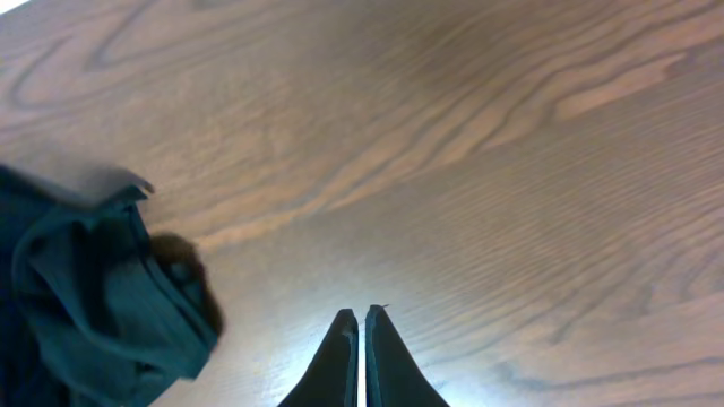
What depth would a depth sensor at the camera report for point (316, 209)?

about 13.9 inches

What distance is point (503, 173) from the camera at?

about 13.0 inches

What's the distance from my viewpoint to point (708, 222)?

about 11.9 inches

Estimate how far from the lens point (455, 390) is.

about 12.7 inches

how far is point (50, 269) from point (455, 390) in real life

about 15.5 inches

What distance is point (50, 269) from the camera at?

about 13.7 inches

